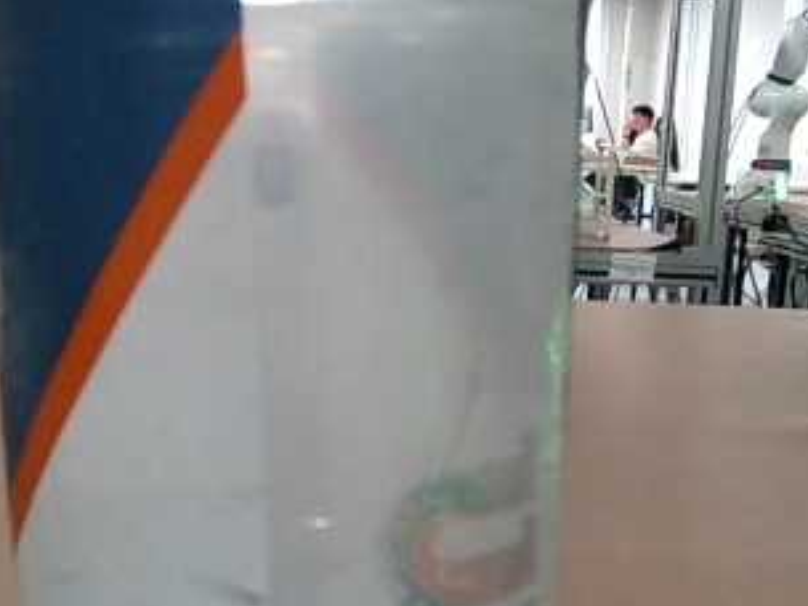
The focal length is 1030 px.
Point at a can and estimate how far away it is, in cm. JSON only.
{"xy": [272, 73], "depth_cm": 8.9}
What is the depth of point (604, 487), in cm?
56.8
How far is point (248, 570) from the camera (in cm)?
9.8
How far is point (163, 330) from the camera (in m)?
0.095
